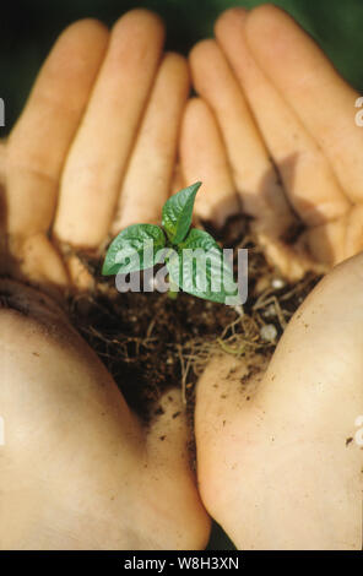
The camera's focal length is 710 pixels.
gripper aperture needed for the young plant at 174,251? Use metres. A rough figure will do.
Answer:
0.04 metres
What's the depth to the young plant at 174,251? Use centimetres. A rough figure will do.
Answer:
23 centimetres
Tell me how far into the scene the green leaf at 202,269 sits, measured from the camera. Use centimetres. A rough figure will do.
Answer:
22 centimetres
